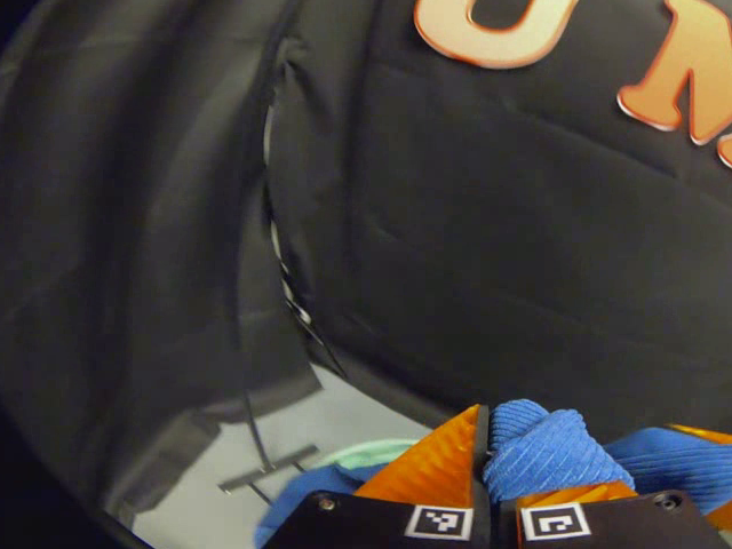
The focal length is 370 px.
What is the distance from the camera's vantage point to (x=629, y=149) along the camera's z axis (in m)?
0.42

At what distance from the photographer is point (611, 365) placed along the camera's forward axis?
60.2 centimetres

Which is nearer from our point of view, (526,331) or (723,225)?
(723,225)

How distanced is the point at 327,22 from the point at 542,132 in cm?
50.8

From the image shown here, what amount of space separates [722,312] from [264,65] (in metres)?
1.05

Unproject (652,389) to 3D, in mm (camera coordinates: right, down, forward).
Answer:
(579, 311, 573)

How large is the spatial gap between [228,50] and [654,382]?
3.779 feet

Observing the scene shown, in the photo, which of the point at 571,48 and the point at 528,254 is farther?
the point at 528,254

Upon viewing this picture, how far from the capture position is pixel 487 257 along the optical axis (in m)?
0.64

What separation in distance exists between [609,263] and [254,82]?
0.79 metres

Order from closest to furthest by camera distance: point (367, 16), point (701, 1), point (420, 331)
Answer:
point (701, 1), point (367, 16), point (420, 331)

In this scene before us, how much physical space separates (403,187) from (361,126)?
0.16 m

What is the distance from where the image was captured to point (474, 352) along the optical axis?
29.90 inches

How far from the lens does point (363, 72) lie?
601mm

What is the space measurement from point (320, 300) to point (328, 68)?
614 mm

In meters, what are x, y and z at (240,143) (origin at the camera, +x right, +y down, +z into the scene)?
(-0.281, -0.286, 0.689)

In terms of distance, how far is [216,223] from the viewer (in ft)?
2.44

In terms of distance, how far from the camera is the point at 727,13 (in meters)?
0.20

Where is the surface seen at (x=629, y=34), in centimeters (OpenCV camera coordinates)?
(35.6, -41.5, 32.6)

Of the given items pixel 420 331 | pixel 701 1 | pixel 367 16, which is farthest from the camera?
pixel 420 331

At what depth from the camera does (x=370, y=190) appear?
720 millimetres

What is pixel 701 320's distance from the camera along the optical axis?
0.46 m
